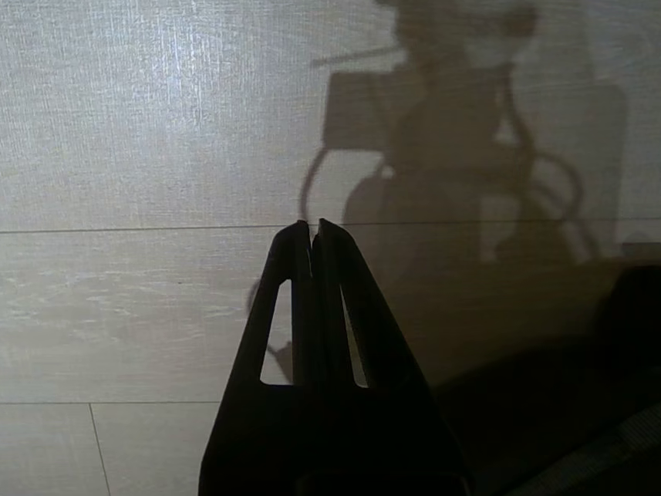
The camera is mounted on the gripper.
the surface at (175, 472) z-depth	552 millimetres
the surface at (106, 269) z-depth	446 millimetres
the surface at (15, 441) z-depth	520 millimetres
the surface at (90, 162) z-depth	406 millimetres
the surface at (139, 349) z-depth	482 millimetres
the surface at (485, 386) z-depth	518 millimetres
